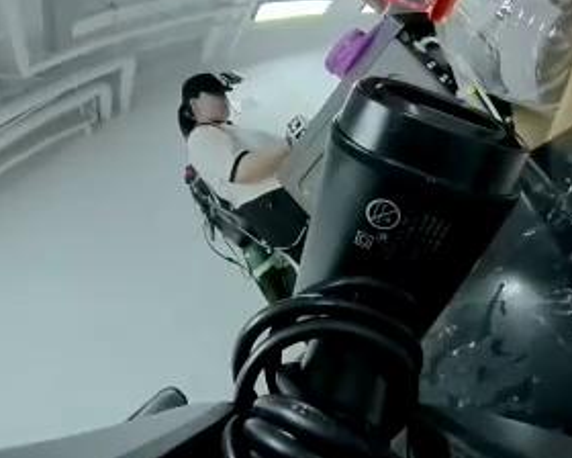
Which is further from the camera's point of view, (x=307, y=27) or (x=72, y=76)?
(x=307, y=27)

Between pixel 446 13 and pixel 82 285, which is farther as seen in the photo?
pixel 82 285

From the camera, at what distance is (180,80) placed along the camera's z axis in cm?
240.9

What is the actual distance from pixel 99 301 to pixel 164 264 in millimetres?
429

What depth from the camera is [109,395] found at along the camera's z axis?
1.443 m

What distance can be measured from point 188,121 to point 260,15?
1.726 m

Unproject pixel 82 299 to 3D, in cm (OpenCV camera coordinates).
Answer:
(-114.7, 37.8, 158.0)

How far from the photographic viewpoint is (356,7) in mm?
3661

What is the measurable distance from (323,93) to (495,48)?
2934mm

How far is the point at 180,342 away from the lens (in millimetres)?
1682

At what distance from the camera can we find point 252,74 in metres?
2.713

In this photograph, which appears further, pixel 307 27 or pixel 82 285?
pixel 307 27

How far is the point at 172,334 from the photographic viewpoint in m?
1.685

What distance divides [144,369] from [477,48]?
74.42 inches

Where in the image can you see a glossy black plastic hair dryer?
(399, 211)

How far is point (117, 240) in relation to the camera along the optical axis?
177.2 centimetres

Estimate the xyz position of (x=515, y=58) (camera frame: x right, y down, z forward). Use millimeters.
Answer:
(282, -222, 303)

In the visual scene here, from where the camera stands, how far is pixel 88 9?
1.474 metres
